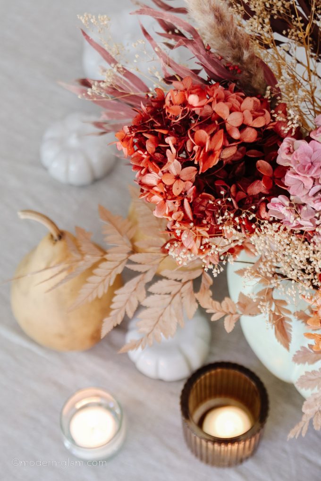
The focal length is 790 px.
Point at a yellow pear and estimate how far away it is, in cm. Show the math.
Position in the image: (56, 301)
Endpoints: (26, 211), (75, 350)
Apparent span = √((75 - 26)² + (350 - 211)²) = 147 px
True span ≈ 12.0 cm
Depth = focal length · true span / apparent span = 790 · 12.0 / 147 = 64.5 cm
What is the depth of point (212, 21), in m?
0.446
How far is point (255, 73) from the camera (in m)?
0.470
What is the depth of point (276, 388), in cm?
65.8
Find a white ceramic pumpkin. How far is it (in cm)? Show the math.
Position in the image: (173, 350)
Endpoints: (136, 364), (210, 336)
Apparent span = √((210 - 136)² + (364 - 336)²) = 79 px
True span ≈ 6.6 cm
Depth = focal length · true span / apparent span = 790 · 6.6 / 79 = 66.0 cm
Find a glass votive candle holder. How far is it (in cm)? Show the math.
Position in the image: (223, 413)
Endpoints: (221, 466), (225, 362)
Apparent span = √((225 - 221)² + (466 - 362)²) = 104 px
True span ≈ 8.3 cm
Depth = focal length · true span / apparent span = 790 · 8.3 / 104 = 63.0 cm
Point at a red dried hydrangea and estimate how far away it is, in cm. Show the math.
Position in the image: (204, 158)
Endpoints: (159, 88), (250, 233)
Apparent span = √((250 - 159)² + (233 - 88)²) = 171 px
True span ≈ 10.1 cm
Depth = focal length · true span / apparent span = 790 · 10.1 / 171 = 46.7 cm
